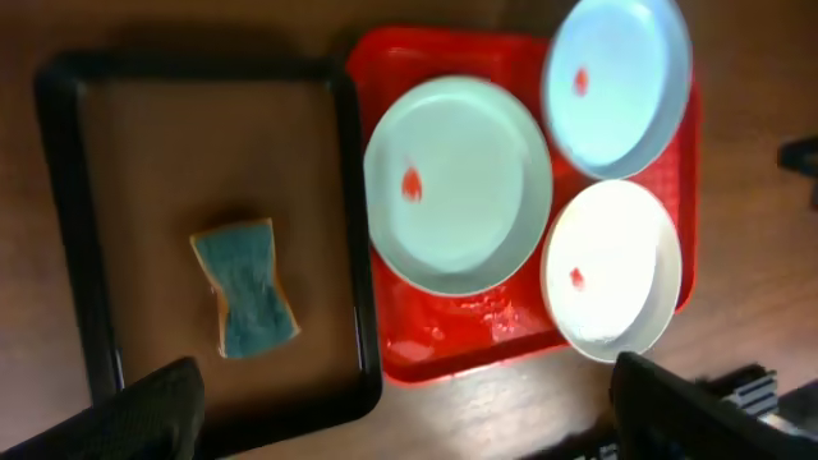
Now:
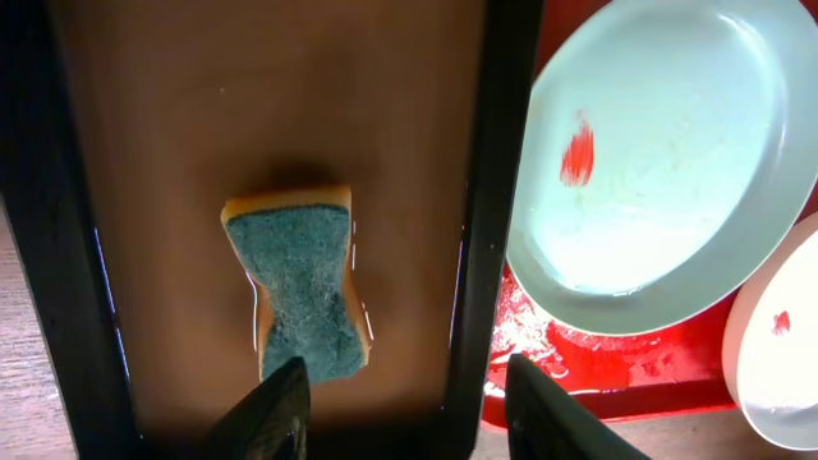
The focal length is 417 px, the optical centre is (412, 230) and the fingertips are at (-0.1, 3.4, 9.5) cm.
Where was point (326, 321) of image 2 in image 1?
[265, 303]
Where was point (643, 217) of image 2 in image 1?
[463, 215]
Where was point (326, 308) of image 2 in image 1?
[264, 294]
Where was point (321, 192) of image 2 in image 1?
[253, 221]
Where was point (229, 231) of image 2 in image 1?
[196, 249]
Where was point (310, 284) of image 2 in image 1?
[252, 278]
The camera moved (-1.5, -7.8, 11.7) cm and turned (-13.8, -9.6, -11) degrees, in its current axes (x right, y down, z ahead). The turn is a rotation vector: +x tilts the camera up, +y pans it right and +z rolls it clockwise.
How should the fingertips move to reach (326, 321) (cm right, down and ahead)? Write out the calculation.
In image 1: (265, 303)
Lens distortion: small
With the camera's turn undone = (265, 303) rotated by (13.8, 9.6, 11) degrees = (339, 180)
Disparity in y = 180 - 321 = -141 px
Pixels from centre = 180 - 230 = -50 px
Depth = (focal length * move down - pixels from centre * move ahead) / disparity = (417 * (-7.8) - (-50) * 11.7) / (-141) = (-3252.6 - (-585)) / (-141) = -2667.6 / (-141) = 18.9 cm
Right of the camera = (x - centre x) * depth / focal length = (326 - 412) * 18.9 / 417 = -3.9 cm
Down from the camera = (y - centre y) * depth / focal length = (321 - 230) * 18.9 / 417 = 4.1 cm
Offset = (right, down, depth) - fingertips = (-3.9, 4.1, 18.9) - (-0.1, 3.4, 9.5) = (-3.8, 0.7, 9.4) cm
Between the fingers? no
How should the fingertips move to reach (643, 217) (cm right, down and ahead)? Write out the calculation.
In image 1: (463, 215)
Lens distortion: small
With the camera's turn undone = (463, 215) rotated by (13.8, 9.6, 11) degrees = (551, 127)
Disparity in x = 551 - 643 = -92 px
Pixels from centre = 551 - 412 = 139 px
Depth = (focal length * move right - pixels from centre * move ahead) / disparity = (417 * (-1.5) - 139 * 11.7) / (-92) = (-625.5 - 1626.3) / (-92) = -2251.8 / (-92) = 24.5 cm
Right of the camera: about 13.7 cm
Down from the camera: about -0.8 cm
Offset = (right, down, depth) - fingertips = (13.7, -0.8, 24.5) - (-0.1, 3.4, 9.5) = (13.8, -4.2, 15.0) cm
Between the fingers? no
